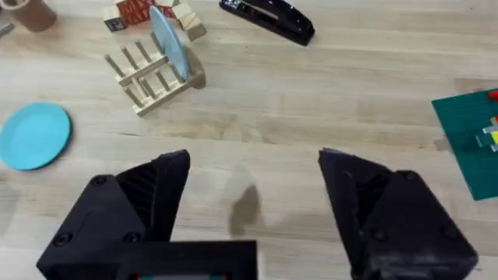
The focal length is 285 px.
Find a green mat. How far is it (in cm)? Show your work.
Position in the image: (467, 140)
Endpoints: (464, 94), (484, 198)
Span in the image = sqrt((484 - 464)^2 + (198 - 94)^2) = 106 px
Real span: about 16.4 cm
Distance = focal length * real span / span in the image = 285 * 16.4 / 106 = 44.1 cm
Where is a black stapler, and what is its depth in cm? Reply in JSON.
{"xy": [268, 18], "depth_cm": 50.5}
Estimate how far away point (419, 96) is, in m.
0.464
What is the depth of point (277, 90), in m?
0.476
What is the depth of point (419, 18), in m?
0.515
